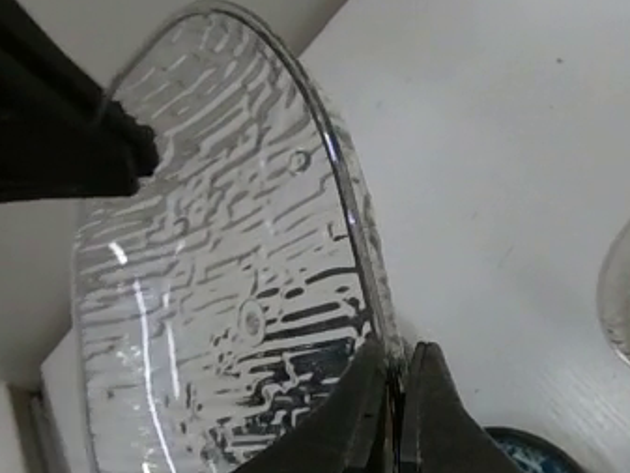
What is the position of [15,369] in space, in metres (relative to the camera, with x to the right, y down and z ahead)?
(-0.306, 0.139, 0.811)

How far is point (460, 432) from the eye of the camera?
0.091m

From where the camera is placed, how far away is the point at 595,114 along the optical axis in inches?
18.36

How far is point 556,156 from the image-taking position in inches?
18.58

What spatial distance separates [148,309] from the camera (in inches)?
9.16

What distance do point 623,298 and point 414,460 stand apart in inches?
13.63

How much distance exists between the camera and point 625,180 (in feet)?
1.397

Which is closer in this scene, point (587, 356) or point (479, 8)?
point (587, 356)

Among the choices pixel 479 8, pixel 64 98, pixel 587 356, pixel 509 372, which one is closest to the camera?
pixel 64 98

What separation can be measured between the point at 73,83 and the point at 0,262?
576 millimetres

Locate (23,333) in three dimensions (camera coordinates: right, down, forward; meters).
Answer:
(-0.292, 0.100, 0.795)

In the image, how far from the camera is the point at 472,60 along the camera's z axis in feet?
1.884

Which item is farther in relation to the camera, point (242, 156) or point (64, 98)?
point (64, 98)

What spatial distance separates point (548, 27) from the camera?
0.535 meters

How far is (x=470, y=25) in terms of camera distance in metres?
0.598

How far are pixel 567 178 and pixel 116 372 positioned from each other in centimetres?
32.3

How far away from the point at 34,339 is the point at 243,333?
661 millimetres

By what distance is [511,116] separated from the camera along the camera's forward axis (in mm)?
517

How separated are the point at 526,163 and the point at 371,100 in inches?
7.48

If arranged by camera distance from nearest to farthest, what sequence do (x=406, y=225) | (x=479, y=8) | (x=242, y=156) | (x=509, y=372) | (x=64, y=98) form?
(x=242, y=156) < (x=64, y=98) < (x=509, y=372) < (x=406, y=225) < (x=479, y=8)

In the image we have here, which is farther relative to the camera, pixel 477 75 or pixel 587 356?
pixel 477 75

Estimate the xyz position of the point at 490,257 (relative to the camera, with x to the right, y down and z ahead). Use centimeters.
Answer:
(11.5, 1.3, 46.8)

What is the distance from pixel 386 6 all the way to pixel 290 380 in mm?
571
